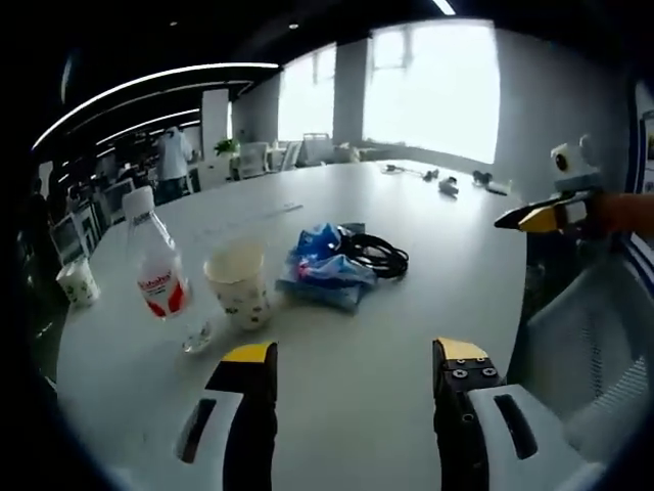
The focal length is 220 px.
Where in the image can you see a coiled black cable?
(376, 254)

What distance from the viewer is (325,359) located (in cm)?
20.0

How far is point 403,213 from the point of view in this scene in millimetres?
572

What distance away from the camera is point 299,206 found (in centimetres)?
59.3

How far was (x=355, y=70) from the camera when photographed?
7.300 ft

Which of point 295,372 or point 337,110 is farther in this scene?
point 337,110

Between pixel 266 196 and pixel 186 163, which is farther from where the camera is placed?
pixel 186 163

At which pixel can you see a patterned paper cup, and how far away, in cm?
(238, 286), 17.9 cm

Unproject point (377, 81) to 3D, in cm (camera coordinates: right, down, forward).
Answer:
(36.1, -220.5, 214.8)

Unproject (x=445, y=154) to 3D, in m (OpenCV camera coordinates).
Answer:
(1.046, -1.064, 2.045)

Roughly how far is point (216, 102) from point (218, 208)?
17.805 feet

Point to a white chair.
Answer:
[584, 317]

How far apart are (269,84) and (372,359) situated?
529.9cm

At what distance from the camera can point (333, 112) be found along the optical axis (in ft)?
9.000

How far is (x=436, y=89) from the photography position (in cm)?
177.5

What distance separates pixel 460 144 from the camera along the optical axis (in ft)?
6.247

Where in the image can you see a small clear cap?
(196, 337)

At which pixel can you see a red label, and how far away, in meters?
[176, 298], 0.148 meters

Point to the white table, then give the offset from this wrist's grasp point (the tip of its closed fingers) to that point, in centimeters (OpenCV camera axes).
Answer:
[338,409], offset (-0.7, 8.6, 2.9)

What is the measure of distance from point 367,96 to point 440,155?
128.4cm

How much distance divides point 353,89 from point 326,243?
3.037m

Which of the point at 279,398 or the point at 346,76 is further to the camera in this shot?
the point at 346,76

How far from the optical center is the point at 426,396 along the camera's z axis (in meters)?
0.161
